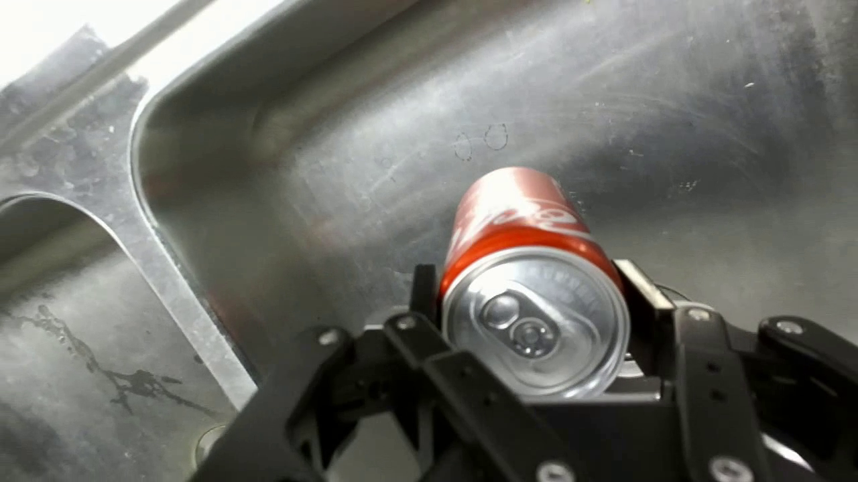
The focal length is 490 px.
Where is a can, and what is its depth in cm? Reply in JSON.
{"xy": [534, 312], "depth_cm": 14.2}
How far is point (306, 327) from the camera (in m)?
0.316
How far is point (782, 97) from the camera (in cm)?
28.2
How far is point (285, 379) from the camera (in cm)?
10.2
